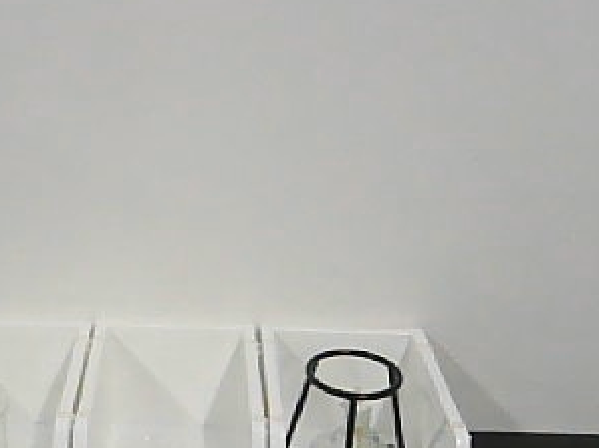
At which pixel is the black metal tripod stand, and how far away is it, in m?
(378, 390), 0.947 m
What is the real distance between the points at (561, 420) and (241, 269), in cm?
36.2
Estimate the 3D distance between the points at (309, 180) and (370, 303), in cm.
13.4
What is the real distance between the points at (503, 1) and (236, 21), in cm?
22.2
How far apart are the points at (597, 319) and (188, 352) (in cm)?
39.0
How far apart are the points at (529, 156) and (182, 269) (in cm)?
32.7
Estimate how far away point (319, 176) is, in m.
0.89
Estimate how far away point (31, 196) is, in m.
0.91
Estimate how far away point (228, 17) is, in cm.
83.9
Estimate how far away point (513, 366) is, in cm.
96.9
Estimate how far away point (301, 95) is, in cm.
86.2
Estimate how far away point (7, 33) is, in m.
0.85
